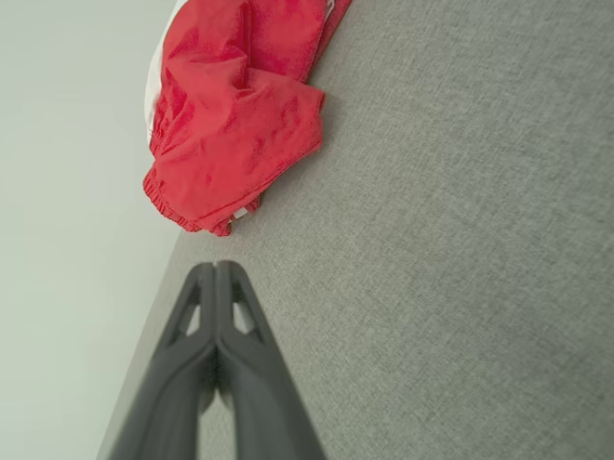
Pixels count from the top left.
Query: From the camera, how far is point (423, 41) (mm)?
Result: 191 millimetres.
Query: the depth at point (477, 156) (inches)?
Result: 6.5 inches.
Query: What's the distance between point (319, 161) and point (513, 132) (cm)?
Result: 9.4 centimetres.
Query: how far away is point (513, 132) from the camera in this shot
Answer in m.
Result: 0.158 metres.
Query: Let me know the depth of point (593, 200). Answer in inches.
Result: 5.5 inches.
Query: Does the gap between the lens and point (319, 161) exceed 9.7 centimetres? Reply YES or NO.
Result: YES.
